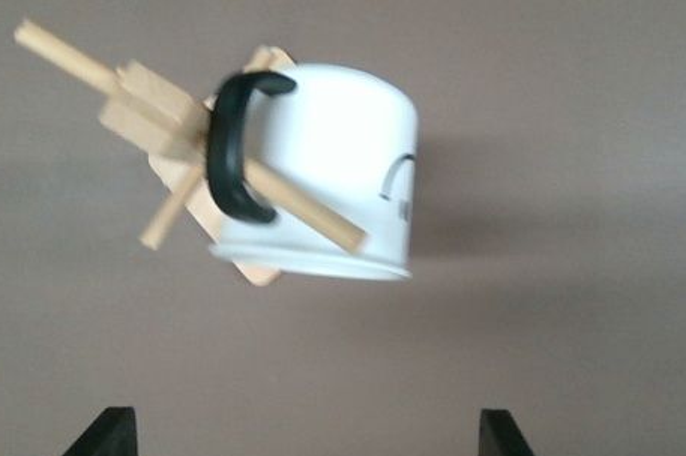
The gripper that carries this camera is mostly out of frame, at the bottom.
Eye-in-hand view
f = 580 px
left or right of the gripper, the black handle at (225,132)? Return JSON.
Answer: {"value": "left"}
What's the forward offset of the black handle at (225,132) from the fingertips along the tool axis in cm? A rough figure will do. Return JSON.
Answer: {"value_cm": 6}
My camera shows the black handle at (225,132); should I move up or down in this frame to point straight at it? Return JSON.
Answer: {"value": "up"}
